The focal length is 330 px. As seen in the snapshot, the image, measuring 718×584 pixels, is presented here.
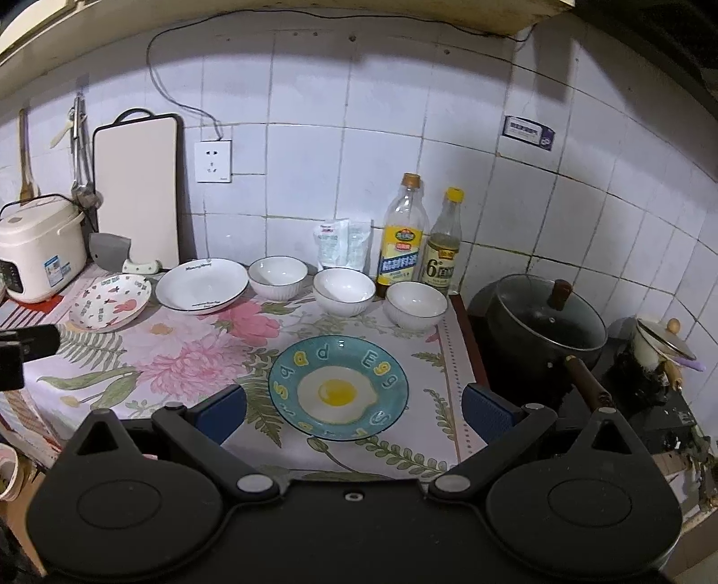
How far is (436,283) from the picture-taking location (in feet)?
2.229

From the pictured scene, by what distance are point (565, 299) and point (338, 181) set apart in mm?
499

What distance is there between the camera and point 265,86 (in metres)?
0.523

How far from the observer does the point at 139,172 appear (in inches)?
23.40

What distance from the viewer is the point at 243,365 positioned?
1.666 feet

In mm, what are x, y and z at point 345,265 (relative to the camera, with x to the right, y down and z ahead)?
(-16, -96, 691)

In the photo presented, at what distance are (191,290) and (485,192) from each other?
0.652m

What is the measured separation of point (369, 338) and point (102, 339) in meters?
0.515

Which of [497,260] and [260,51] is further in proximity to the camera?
[497,260]

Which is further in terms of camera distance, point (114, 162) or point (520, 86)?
point (114, 162)

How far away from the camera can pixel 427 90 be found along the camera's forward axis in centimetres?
51.5

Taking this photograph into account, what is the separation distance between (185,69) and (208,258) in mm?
456

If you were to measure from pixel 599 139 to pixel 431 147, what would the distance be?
1.320 feet

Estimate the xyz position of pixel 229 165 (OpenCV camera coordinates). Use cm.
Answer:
(-25.9, -30.6, 62.0)

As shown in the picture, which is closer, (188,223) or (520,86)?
(520,86)

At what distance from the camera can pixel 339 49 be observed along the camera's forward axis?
47.9cm

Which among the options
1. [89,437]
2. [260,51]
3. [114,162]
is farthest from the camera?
[114,162]

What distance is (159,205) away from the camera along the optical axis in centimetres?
63.2

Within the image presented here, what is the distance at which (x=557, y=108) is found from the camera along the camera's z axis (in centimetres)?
49.6

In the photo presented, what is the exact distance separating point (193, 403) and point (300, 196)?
0.451m

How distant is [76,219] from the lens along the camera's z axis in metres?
0.591

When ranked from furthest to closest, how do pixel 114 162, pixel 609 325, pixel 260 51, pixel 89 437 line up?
pixel 609 325 > pixel 114 162 > pixel 260 51 > pixel 89 437

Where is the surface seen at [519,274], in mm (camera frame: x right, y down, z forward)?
(354, -79, 646)
